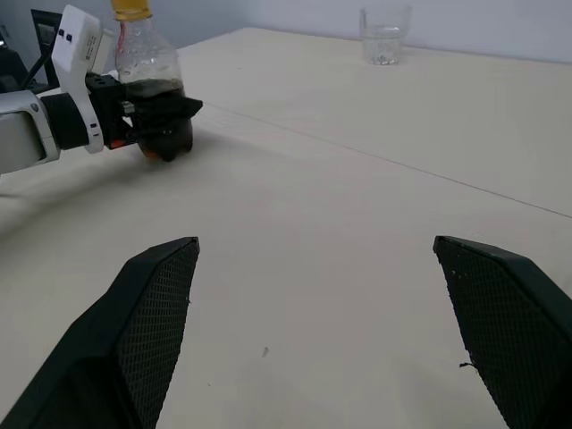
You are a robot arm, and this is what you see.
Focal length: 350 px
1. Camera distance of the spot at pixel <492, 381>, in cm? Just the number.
7.6
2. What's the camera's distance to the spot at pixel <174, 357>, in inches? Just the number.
3.2
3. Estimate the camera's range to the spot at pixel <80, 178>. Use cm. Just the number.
37.1
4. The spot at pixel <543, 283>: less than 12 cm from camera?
yep
